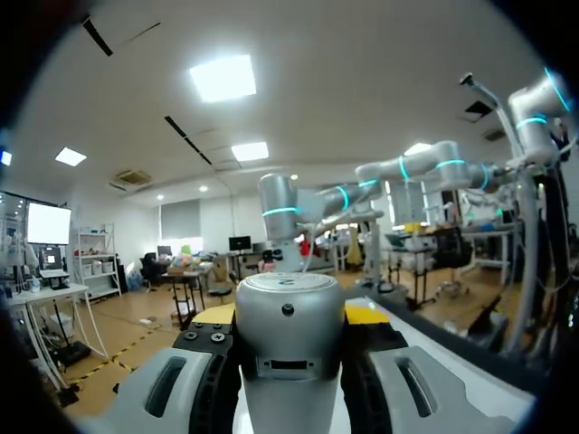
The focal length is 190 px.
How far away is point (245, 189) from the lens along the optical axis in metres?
4.891

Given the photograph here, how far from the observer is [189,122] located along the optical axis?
78.94 inches

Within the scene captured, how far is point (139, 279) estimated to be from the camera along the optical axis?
3861 millimetres

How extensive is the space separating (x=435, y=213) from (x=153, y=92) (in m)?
6.207

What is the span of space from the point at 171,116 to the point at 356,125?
2701 mm

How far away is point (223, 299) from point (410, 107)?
432.5 cm

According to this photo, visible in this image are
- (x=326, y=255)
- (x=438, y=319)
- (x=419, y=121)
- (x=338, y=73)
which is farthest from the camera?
(x=326, y=255)

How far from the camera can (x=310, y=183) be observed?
5234 mm

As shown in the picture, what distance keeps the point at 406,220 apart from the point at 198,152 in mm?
4940

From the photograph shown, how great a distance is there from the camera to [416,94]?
67.44 inches

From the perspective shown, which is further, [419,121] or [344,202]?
[419,121]

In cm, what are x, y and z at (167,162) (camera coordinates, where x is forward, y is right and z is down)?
(289.8, -235.7, -114.5)

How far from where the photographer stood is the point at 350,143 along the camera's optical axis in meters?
3.296

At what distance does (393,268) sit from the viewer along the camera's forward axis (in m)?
2.460

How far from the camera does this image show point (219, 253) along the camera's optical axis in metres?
4.662

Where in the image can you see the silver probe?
(290, 344)

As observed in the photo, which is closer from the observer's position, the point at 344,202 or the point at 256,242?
the point at 344,202

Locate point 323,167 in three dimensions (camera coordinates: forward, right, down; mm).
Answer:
(4301, 687, -1296)
